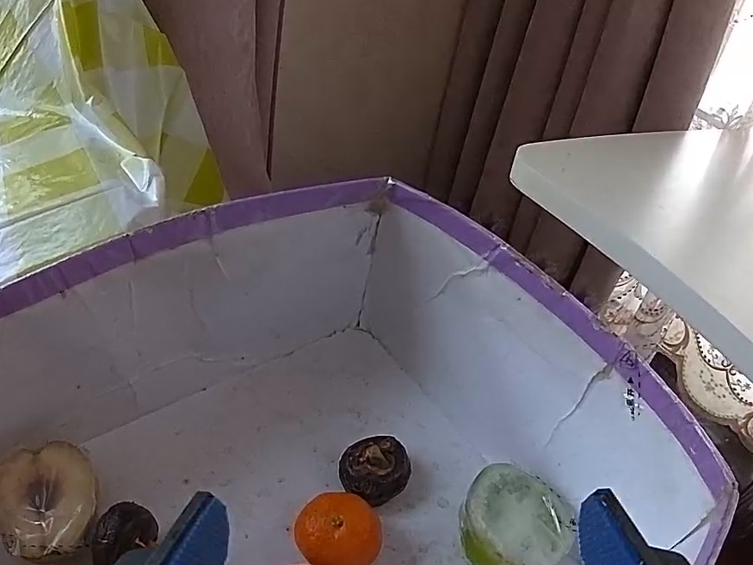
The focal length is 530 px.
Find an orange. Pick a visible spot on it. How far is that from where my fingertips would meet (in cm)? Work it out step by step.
Where the fingertips would meet: at (410, 508), depth: about 12.9 cm
Orange: at (336, 527), depth: about 23.6 cm
Ahead = object depth - fingertip depth = 23.6 - 12.9 = 10.7 cm
Right of the fingertips: about -3.3 cm
Down from the fingertips: about 4.0 cm
Straight-line distance = sqrt(ahead^2 + right^2 + down^2) = sqrt(10.7^2 + (-3.3)^2 + 4.0^2) = 11.9 cm
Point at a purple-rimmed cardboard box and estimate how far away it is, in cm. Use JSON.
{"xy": [221, 348], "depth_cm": 29.8}
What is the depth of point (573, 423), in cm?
25.9
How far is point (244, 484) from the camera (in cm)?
27.2
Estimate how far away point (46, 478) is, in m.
0.214
